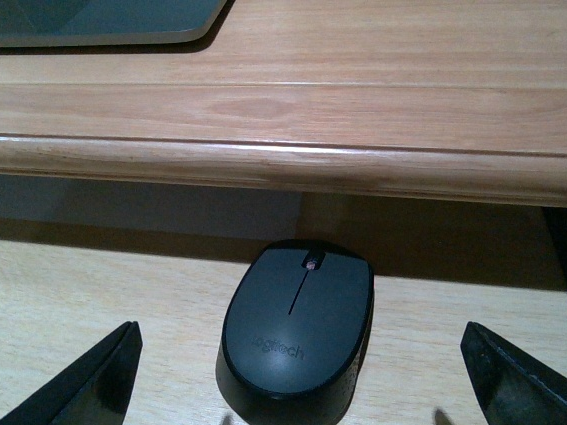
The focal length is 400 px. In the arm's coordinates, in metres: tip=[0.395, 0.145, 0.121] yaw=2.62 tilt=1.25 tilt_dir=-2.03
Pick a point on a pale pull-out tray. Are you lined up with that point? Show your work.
Pale pull-out tray: pixel (59, 320)
Going straight down, the gripper lands at: (308, 415)
Offset right in the image: about -0.128 m
Offset up in the image: about 0.058 m
Image right, in the arm's axes = (cos(yaw), sin(yaw)) = (cos(2.62), sin(2.62)) = (-0.867, 0.498)
Image up, in the arm's axes = (-sin(yaw), cos(yaw)) = (-0.498, -0.867)
Move = offset right * image right + offset up * image up = -0.128 * (-0.867, 0.498) + 0.058 * (-0.498, -0.867) = (0.082, -0.114) m
Goal = tip + move = (0.395, 0.145) + (0.082, -0.114) = (0.477, 0.031) m
Distance to move = sqrt(0.082^2 + (-0.114)^2) = 0.140 m
Lined up (within 0.02 m)? 0.140 >= 0.02, so no
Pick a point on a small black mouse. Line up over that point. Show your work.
Small black mouse: pixel (299, 336)
Going straight down, the gripper lands at: (308, 415)
Offset right in the image: about -0.001 m
Offset up in the image: about 0.027 m
Image right, in the arm's axes = (cos(yaw), sin(yaw)) = (cos(2.62), sin(2.62)) = (-0.867, 0.498)
Image up, in the arm's axes = (-sin(yaw), cos(yaw)) = (-0.498, -0.867)
Move = offset right * image right + offset up * image up = -0.001 * (-0.867, 0.498) + 0.027 * (-0.498, -0.867) = (-0.013, -0.024) m
Goal = tip + move = (0.395, 0.145) + (-0.013, -0.024) = (0.382, 0.121) m
Distance to move = sqrt((-0.013)^2 + (-0.024)^2) = 0.027 m
Lined up already (within 0.02 m)? 0.027 >= 0.02, so no
